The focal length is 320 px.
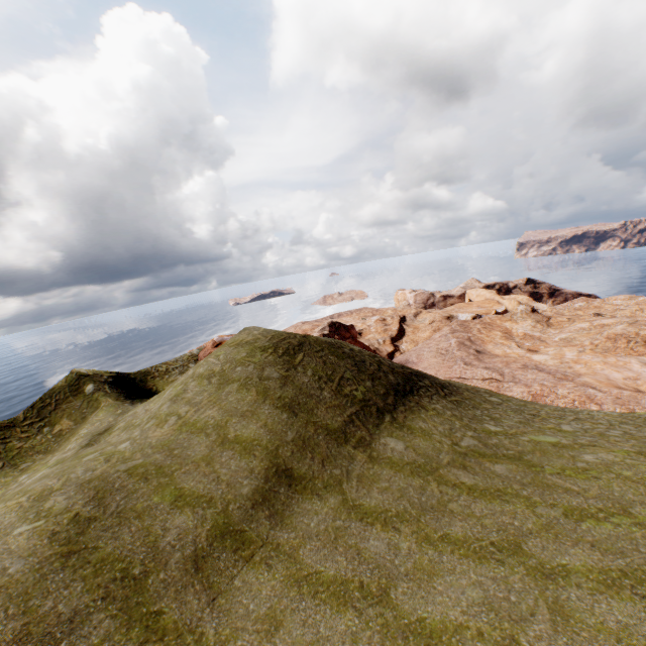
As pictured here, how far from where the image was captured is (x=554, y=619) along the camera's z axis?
7.33 m

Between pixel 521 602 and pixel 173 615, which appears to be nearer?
pixel 521 602

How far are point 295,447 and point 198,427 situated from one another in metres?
5.07

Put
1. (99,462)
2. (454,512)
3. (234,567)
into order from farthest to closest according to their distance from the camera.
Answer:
(99,462) → (454,512) → (234,567)

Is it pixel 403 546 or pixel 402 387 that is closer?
pixel 403 546

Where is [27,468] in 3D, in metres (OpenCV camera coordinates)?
(-20.98, 10.36, 22.95)

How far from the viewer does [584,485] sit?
487 inches

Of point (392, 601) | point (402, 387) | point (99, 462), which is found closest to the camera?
point (392, 601)

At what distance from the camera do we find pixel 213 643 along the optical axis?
790cm

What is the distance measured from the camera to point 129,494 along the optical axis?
39.4 feet

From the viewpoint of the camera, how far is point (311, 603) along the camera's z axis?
860 cm

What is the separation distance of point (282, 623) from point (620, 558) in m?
9.15

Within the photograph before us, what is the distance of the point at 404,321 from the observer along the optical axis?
6756cm

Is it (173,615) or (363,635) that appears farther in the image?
(173,615)

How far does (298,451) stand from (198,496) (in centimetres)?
422

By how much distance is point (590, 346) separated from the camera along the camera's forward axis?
3716 centimetres

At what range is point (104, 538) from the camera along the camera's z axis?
10234mm

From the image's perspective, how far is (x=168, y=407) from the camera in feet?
60.1

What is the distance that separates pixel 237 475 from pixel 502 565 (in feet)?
30.5

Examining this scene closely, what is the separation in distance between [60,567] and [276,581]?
244 inches

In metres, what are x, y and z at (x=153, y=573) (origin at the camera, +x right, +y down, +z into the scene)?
(-4.89, 7.26, 9.35)

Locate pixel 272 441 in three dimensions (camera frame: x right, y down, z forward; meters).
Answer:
(-2.28, 5.31, 14.47)

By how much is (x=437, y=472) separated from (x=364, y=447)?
3216 millimetres
